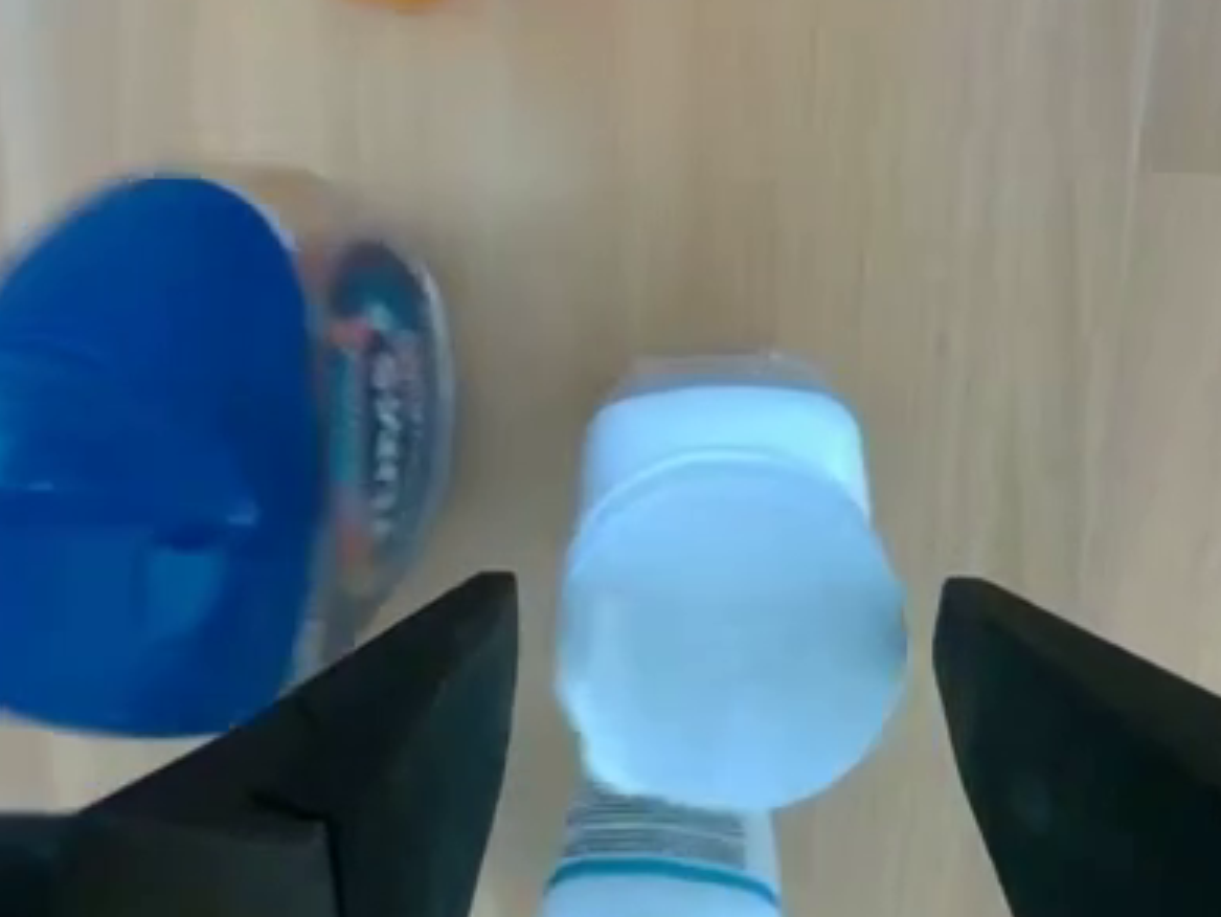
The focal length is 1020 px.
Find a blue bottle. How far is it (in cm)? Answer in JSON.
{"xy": [130, 535], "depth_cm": 10.5}
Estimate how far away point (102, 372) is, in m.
0.102
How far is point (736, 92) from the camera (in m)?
0.180
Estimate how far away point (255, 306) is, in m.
0.116
